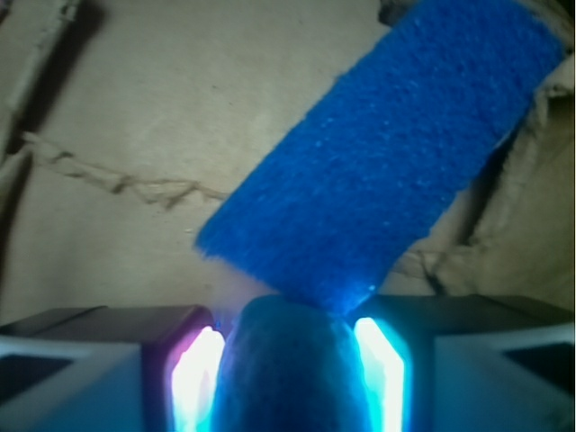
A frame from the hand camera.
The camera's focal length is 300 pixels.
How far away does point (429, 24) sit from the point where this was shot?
47 millimetres
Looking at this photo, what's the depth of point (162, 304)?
66 millimetres
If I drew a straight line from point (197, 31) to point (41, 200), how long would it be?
54 millimetres
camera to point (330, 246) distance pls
48 millimetres
